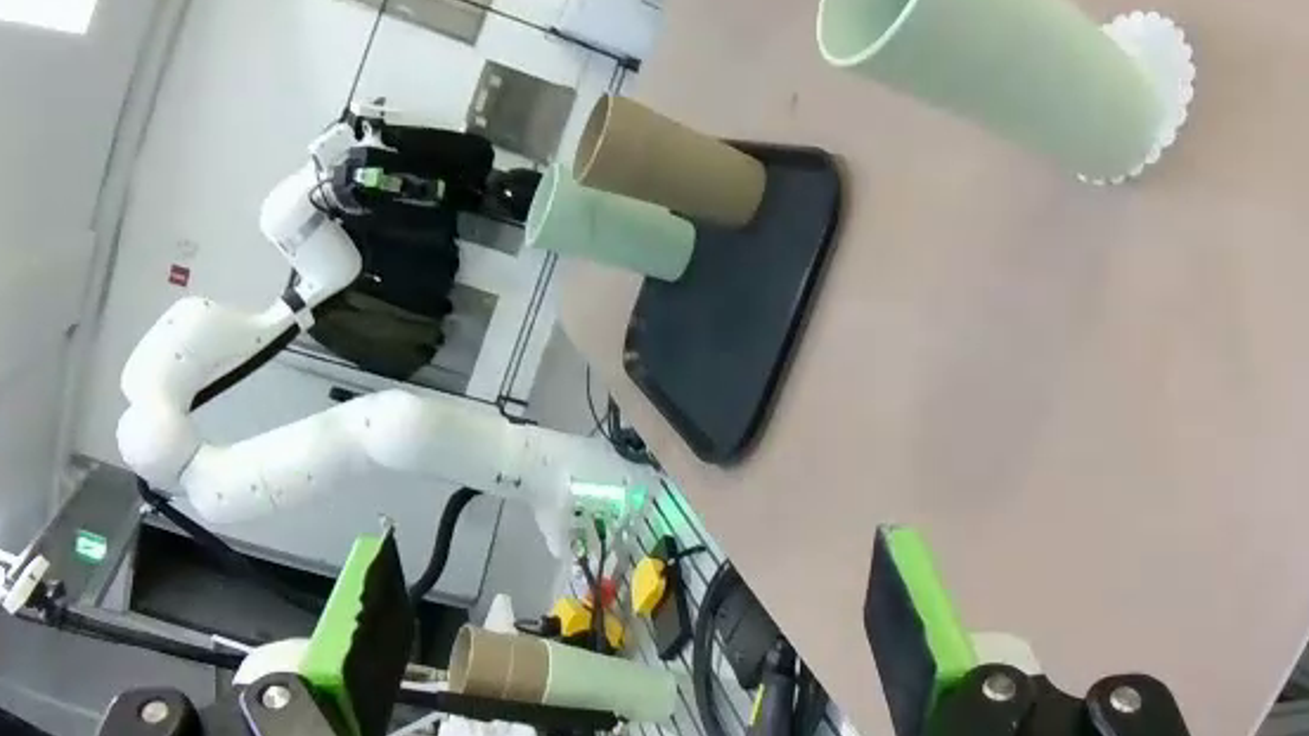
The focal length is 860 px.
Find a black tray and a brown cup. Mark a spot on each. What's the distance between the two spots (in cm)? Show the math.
Black tray: pixel (713, 334), depth ≈ 76.0 cm
Brown cup: pixel (640, 155), depth ≈ 69.5 cm
Offset in the image plane ≈ 16.4 cm
Depth offset = 76.0 − 69.5 = 6.5 cm
Total distance = √(offset in the image plane² + depth offset²) = √(16.4² + 6.5²) = 17.6 cm
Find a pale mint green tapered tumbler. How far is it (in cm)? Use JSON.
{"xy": [933, 13], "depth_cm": 29.4}
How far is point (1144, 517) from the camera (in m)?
0.302
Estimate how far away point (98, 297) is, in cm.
402.2
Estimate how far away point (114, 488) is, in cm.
446.9
